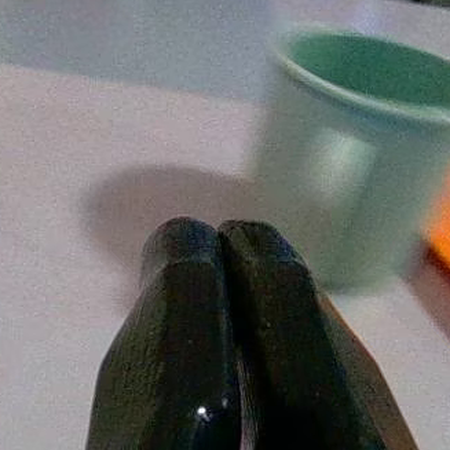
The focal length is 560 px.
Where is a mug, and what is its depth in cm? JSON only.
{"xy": [368, 124], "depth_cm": 17.6}
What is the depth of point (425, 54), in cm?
22.8
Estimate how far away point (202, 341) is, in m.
0.063
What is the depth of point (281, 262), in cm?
7.8
